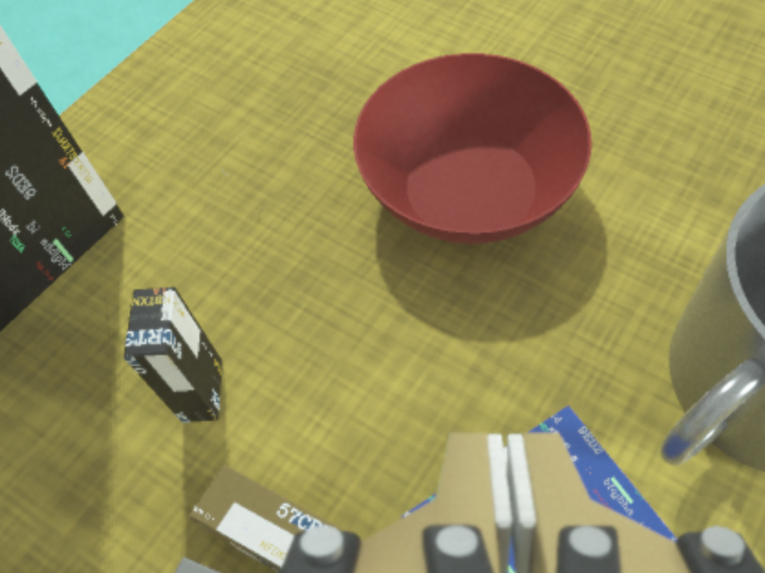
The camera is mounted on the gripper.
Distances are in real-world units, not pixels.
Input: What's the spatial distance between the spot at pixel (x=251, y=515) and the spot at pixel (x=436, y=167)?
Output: 19.5 cm
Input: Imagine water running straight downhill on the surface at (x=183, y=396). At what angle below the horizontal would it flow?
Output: 90°
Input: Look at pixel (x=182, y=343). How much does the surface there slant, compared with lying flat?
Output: 90°
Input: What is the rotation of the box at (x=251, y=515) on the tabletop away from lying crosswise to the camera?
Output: 30°
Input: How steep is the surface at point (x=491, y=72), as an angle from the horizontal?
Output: 69°
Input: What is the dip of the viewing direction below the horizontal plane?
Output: 58°
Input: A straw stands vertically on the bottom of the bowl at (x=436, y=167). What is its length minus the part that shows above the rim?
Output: 3.5 cm
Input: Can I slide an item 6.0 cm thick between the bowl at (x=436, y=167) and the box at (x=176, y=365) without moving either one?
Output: yep
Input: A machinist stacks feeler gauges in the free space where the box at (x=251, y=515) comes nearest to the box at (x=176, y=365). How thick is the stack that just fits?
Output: 3.0 cm
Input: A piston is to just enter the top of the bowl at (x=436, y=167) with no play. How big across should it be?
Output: 10.7 cm
